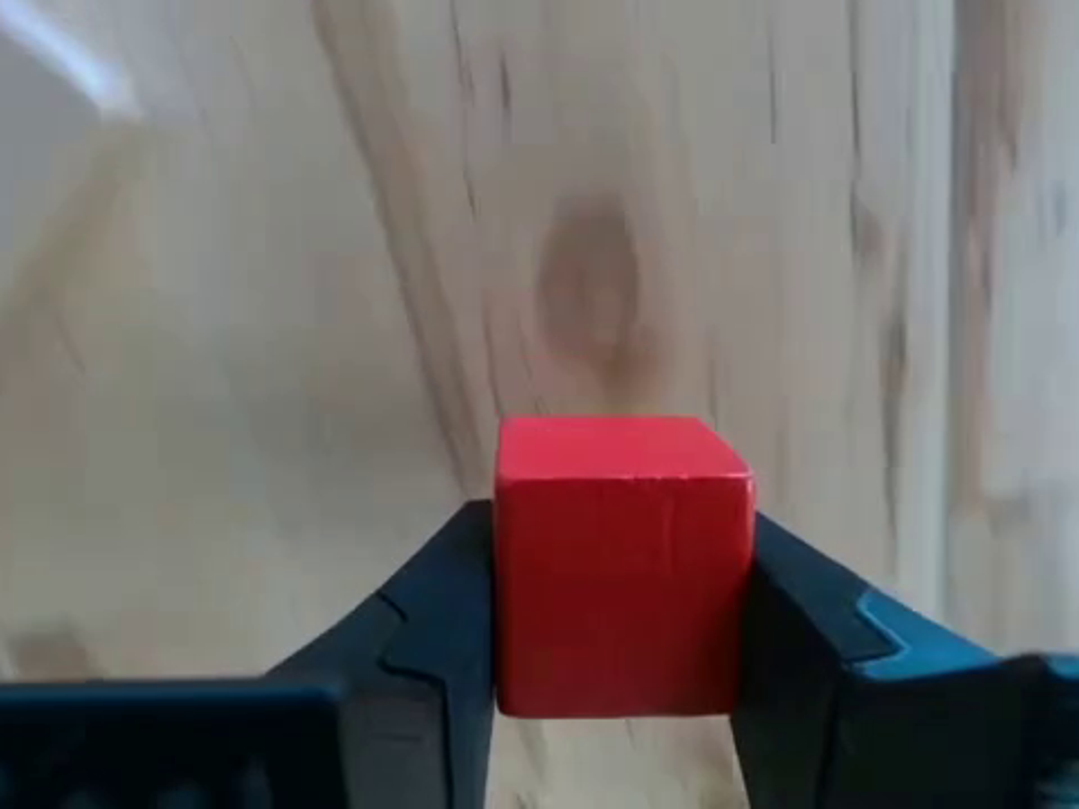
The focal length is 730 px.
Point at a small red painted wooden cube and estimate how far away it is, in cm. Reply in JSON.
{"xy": [621, 562], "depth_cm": 8.2}
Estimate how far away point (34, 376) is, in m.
0.11
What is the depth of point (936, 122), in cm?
12.3
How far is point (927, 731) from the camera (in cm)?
5.2
